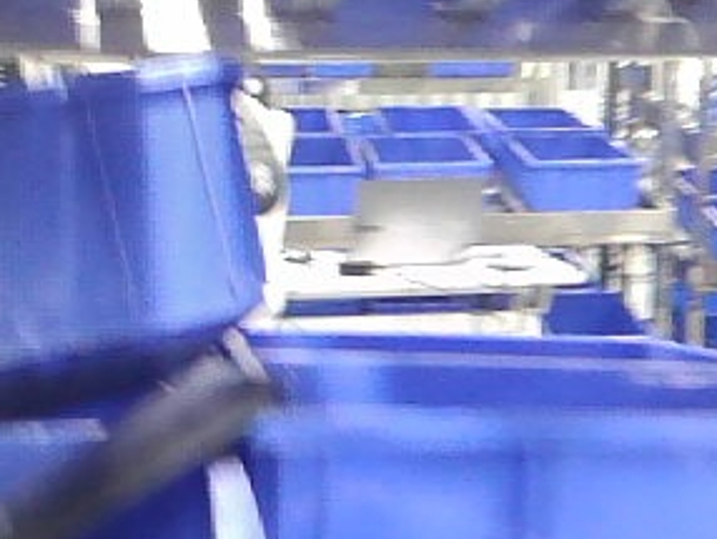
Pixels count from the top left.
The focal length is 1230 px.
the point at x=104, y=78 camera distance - 78.0 centimeters.
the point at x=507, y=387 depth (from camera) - 90.9 centimeters.
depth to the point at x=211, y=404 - 60.3 centimeters.
